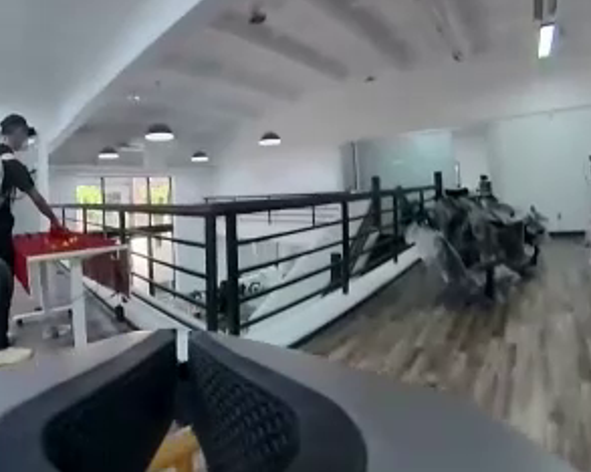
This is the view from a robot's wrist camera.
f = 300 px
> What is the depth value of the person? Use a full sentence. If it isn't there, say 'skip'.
The camera is separated from the person by 1.36 m.
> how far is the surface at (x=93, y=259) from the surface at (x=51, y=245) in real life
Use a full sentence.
The straight-line distance between the surface at (x=51, y=245) and the surface at (x=93, y=259) is 0.29 m.
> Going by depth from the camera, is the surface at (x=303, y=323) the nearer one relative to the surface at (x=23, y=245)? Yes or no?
No
